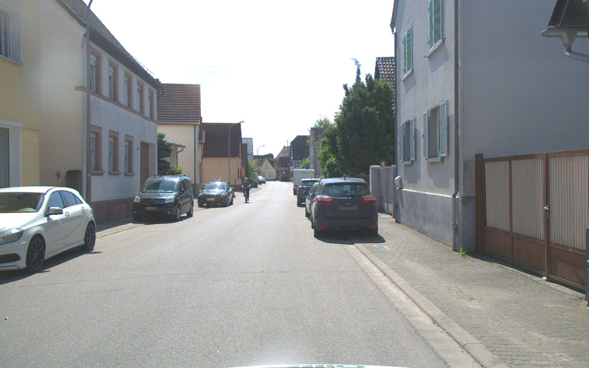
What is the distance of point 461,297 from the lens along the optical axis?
21.7 ft

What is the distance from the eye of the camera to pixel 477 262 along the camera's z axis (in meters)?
9.11

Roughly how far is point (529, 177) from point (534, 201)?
420 millimetres

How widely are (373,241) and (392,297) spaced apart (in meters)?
6.16

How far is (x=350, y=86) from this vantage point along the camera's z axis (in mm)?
29321

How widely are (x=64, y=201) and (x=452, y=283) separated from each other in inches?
296

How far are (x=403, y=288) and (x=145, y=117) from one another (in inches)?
803

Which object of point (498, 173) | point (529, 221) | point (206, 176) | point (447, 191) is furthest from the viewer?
point (206, 176)

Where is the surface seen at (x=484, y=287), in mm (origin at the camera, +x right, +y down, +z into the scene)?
(2687, 1477, 7187)

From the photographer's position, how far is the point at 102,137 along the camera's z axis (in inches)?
756

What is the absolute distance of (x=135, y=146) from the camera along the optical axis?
914 inches

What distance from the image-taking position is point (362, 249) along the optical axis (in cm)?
1133

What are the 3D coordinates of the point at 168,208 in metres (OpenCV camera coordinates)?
(-5.06, 1.02, 19.10)

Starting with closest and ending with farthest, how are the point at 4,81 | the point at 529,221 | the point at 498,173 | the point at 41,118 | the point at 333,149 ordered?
the point at 529,221 → the point at 498,173 → the point at 4,81 → the point at 41,118 → the point at 333,149

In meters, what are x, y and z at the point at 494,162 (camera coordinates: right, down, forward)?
(3.73, -0.35, 9.47)

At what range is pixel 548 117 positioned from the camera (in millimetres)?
10145

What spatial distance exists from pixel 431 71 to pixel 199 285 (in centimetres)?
853

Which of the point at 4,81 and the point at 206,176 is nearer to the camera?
the point at 4,81

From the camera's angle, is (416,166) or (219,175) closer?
(416,166)

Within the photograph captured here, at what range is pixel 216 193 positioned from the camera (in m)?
30.8

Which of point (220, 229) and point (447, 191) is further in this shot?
point (220, 229)

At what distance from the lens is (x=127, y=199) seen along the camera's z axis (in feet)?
72.3

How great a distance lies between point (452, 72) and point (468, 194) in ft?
8.78
